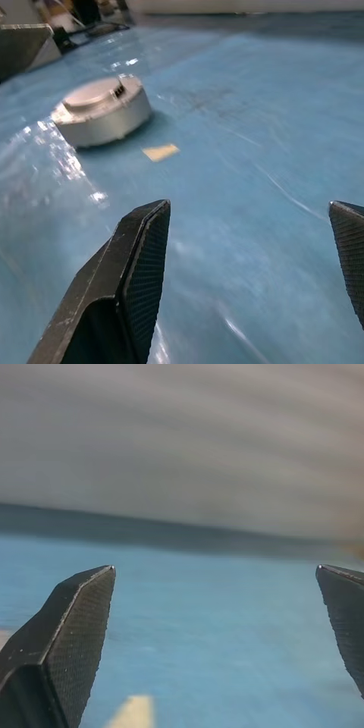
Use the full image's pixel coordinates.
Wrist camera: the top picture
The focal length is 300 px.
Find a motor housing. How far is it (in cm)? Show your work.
Location: (101, 114)
Opposite edges: (58, 128), (147, 95)
Apparent span = sqrt((147 - 58)**2 + (128 - 95)**2) = 95 px
Actual span ~ 9.5 cm
Distance from the camera = focal length * actual span / apparent span = 300 * 9.5 / 95 = 30.0 cm
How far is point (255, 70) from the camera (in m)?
0.395
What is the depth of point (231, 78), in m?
0.395
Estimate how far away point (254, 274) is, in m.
0.152
